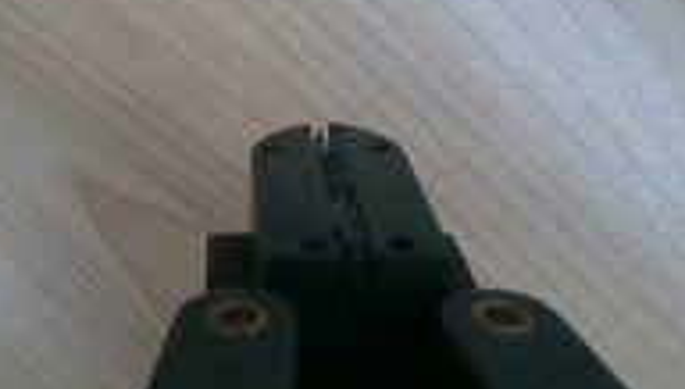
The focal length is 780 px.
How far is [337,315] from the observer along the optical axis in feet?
0.273

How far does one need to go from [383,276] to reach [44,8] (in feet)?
0.422

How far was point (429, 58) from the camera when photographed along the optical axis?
0.565ft

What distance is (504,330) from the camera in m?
0.073

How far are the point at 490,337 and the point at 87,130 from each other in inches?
5.10

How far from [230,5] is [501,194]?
73mm

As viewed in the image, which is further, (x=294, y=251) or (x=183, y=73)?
(x=183, y=73)

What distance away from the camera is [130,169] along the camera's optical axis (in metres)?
0.176

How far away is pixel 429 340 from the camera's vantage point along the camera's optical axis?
0.078 m

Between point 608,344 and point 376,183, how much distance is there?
0.099 m

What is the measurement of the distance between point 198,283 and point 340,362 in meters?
0.099

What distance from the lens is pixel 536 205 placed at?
174 millimetres

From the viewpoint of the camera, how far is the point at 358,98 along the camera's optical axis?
173 mm

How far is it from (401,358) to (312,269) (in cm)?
1.3

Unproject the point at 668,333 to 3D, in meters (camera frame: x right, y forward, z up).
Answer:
(0.069, 0.175, -0.029)

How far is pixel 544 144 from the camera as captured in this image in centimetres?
17.3

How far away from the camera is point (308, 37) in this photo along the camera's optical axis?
0.173m

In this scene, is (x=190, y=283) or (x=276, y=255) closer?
(x=276, y=255)

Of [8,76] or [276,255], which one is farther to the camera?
[8,76]

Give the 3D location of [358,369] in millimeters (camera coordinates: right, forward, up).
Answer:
(1, 83, -18)

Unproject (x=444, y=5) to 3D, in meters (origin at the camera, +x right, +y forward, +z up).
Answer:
(0.022, 0.171, 0.042)
